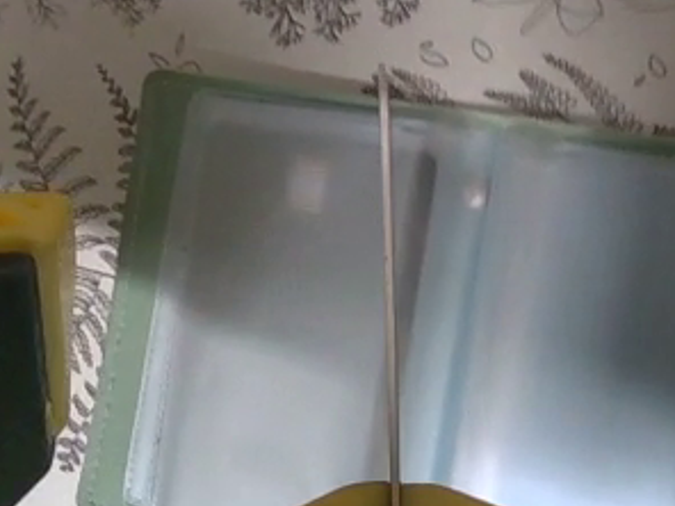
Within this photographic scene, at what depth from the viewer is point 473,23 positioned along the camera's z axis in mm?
176

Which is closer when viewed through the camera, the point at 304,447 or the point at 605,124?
the point at 605,124

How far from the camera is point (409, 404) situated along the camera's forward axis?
0.182 m

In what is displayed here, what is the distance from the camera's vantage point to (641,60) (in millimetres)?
161

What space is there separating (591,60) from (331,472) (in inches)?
3.89

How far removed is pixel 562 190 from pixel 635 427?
45 millimetres

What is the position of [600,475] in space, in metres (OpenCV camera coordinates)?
(0.049, 0.041, 0.164)

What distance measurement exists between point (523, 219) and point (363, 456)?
0.059 meters

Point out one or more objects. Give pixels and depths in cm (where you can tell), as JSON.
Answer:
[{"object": "card holder", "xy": [653, 329], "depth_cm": 16.0}, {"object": "credit card", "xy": [391, 304]}]

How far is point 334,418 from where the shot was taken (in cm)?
18.9

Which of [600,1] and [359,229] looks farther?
[359,229]

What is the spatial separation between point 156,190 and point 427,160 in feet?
0.228

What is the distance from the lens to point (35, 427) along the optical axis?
134mm

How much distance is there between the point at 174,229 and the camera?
0.210 metres

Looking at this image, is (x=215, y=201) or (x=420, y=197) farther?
(x=215, y=201)

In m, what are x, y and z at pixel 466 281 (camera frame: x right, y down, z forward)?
(0.026, 0.006, 0.176)

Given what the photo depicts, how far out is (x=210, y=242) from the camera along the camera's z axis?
205 mm

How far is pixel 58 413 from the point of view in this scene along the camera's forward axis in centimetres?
14.1
